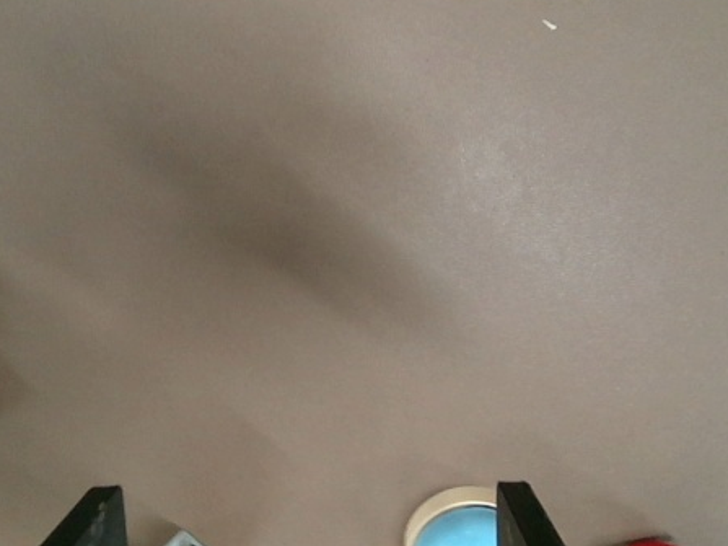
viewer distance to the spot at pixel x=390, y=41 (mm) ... 263
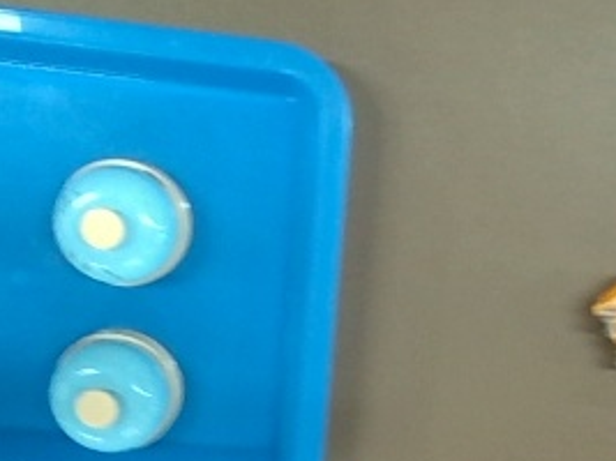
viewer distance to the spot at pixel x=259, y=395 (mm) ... 498
